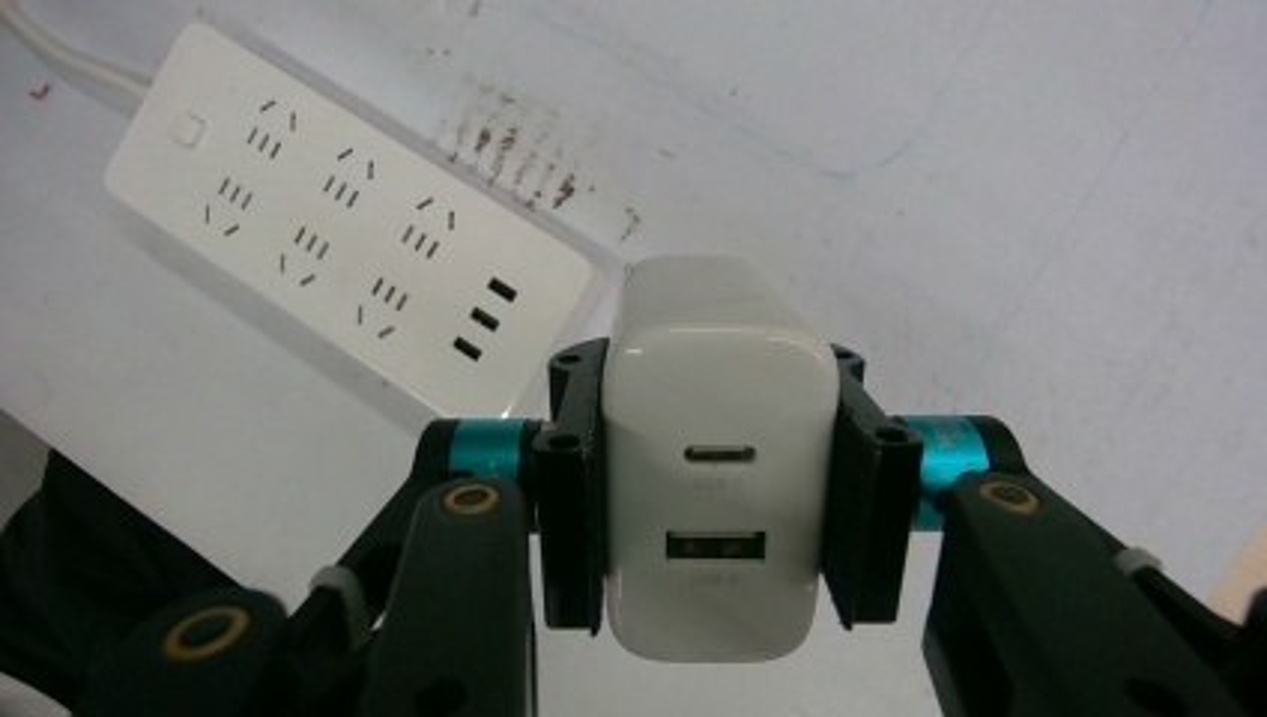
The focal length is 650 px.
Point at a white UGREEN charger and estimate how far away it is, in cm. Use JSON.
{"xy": [718, 374], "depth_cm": 8.3}
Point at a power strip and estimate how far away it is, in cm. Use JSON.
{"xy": [416, 273], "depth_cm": 26.8}
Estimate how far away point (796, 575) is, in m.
0.092
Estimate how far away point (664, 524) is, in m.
0.089
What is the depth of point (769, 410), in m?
0.084
